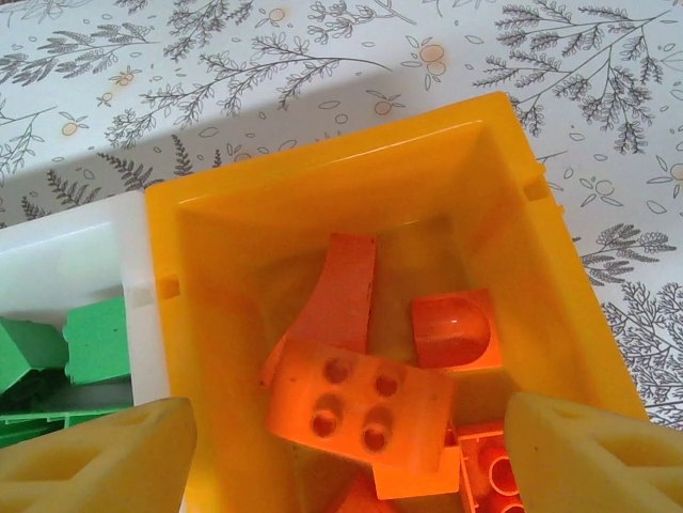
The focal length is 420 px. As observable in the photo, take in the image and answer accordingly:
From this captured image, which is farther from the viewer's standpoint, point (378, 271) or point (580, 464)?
point (378, 271)

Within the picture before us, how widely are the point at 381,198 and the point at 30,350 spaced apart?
15.9 cm

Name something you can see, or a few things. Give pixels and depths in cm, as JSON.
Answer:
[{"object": "orange-yellow bin", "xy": [171, 353], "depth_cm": 11.7}]

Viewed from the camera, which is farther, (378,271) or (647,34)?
(647,34)

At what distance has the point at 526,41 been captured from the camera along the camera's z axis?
224mm

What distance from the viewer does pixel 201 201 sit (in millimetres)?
130

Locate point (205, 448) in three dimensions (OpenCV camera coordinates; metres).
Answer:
(-0.038, 0.052, 0.113)

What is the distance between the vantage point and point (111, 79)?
242mm

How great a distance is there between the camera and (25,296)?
15.6cm

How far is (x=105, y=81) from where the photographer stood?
9.52 inches

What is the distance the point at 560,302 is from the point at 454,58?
164mm

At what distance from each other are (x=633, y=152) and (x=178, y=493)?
0.23 meters

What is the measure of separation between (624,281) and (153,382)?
0.20 metres

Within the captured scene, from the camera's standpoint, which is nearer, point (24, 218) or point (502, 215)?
point (502, 215)

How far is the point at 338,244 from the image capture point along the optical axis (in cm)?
17.7

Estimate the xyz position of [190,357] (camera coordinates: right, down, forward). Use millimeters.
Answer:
(-44, 29, 118)

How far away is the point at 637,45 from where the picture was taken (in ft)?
0.71

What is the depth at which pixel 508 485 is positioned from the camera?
0.491 ft
